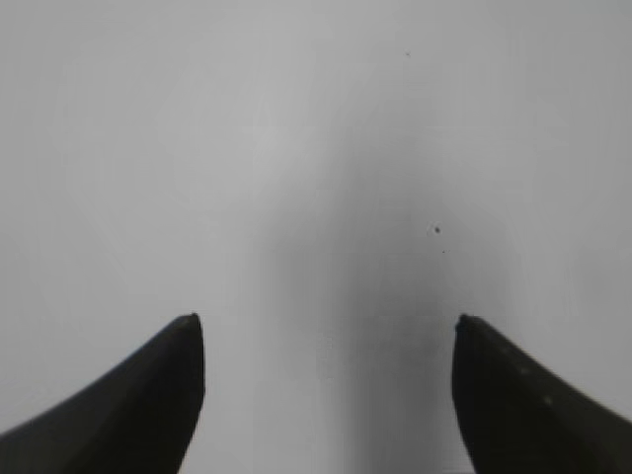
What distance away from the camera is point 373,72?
26.5cm

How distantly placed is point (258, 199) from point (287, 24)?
0.097 m

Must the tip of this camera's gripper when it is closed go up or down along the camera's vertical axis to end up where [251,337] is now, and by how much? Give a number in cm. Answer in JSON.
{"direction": "down", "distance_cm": 3.7}

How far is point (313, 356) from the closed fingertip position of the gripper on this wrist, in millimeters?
182

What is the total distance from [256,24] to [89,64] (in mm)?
95

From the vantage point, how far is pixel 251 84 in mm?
269

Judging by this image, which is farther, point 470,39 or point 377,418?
point 377,418

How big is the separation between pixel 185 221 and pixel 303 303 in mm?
85

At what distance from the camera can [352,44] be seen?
10.36 inches

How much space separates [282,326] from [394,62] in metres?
0.165

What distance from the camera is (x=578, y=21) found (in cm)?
25.7

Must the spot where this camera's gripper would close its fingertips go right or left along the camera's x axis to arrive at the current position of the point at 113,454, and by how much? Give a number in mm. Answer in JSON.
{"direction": "left", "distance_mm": 34}

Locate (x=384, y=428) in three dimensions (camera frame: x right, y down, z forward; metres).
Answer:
(0.041, 0.127, 0.302)

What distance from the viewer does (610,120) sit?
0.266 metres

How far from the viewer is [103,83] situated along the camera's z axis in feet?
0.890

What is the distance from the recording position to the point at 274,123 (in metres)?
0.272

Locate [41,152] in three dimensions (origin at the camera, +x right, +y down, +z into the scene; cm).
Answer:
(-15.8, -4.1, 27.9)

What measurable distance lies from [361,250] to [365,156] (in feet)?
0.179

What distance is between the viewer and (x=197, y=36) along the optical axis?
265mm

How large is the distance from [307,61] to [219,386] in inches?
7.88

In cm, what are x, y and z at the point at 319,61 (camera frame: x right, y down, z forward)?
(0.0, -8.8, 26.5)

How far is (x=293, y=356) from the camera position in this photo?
11.66 inches

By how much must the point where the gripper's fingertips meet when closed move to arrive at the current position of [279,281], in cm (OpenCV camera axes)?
(-2.5, 0.2, 16.8)
